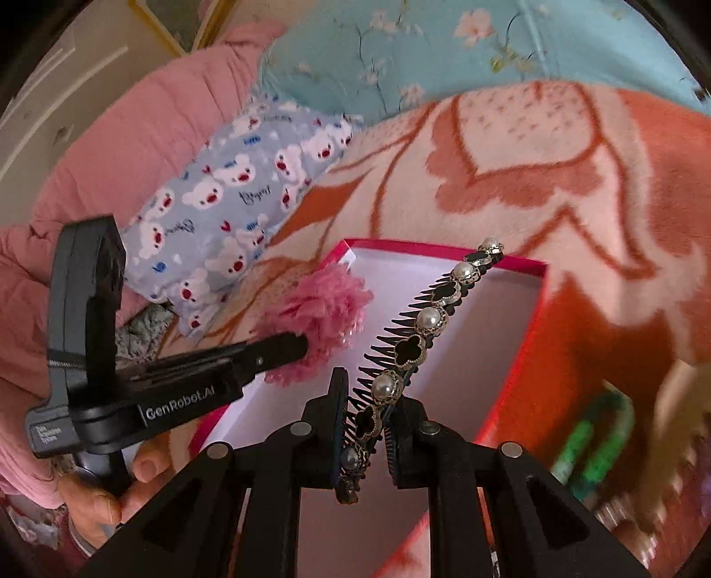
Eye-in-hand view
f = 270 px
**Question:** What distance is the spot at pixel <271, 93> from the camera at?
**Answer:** 0.493 metres

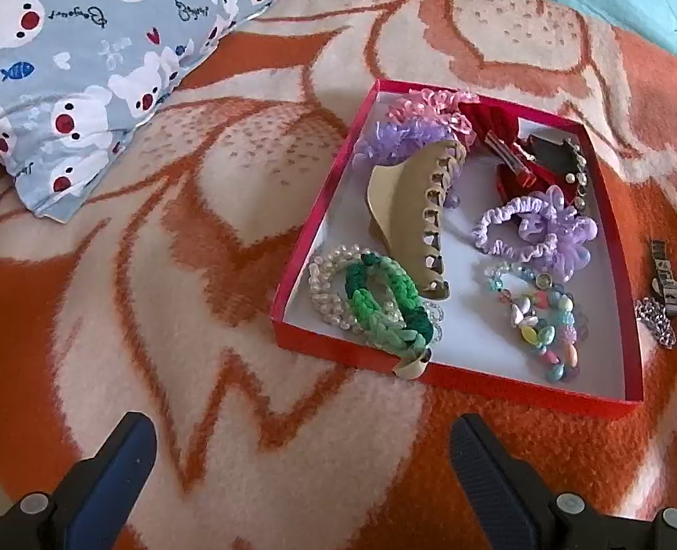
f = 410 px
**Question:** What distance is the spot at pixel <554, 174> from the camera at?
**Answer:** 0.292 metres

